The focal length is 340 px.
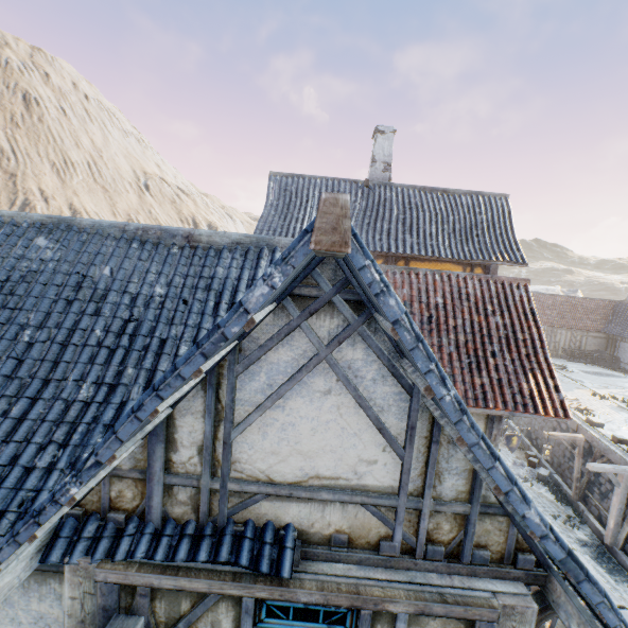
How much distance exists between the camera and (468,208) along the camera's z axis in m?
13.8

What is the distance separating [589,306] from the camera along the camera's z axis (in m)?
33.3

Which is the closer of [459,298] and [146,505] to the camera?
[146,505]

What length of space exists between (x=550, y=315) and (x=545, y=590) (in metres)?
36.9

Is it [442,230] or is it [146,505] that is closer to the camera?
[146,505]

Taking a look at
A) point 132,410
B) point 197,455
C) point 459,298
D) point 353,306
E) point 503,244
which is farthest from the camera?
point 503,244

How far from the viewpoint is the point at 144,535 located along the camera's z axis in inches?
121

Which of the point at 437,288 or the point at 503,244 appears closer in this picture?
the point at 437,288

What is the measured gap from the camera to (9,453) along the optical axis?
3.47 m

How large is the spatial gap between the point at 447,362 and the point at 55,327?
7.47m

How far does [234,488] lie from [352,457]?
1.09 m

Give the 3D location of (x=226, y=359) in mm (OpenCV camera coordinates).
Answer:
(-750, 389, 2961)

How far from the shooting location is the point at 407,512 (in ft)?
10.0

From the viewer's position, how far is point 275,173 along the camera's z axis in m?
14.5

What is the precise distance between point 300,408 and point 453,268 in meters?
11.4

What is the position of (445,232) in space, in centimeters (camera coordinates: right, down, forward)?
(514, -317, 1310)

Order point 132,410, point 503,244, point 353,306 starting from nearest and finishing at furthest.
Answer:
1. point 132,410
2. point 353,306
3. point 503,244

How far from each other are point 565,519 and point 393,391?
16.9 m

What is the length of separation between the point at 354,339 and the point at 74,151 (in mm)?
78104

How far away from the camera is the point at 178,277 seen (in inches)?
185

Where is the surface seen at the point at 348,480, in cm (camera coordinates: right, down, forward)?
(32, 149, 305)

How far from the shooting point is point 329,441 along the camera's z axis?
3.01 m

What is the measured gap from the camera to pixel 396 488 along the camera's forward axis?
304 cm
